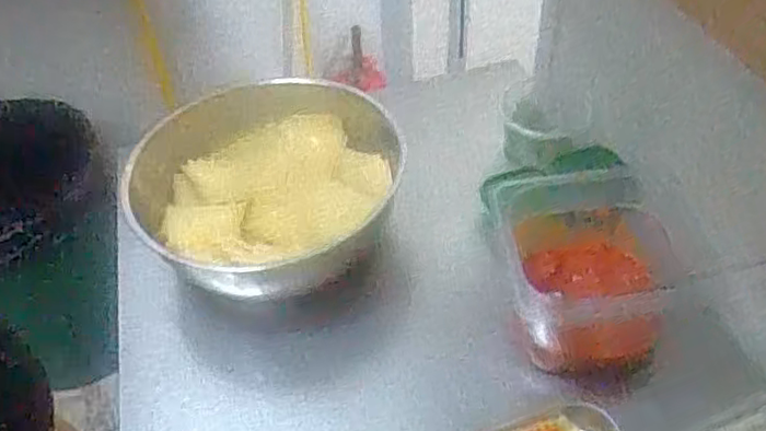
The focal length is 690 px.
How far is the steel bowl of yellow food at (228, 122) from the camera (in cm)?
80.8
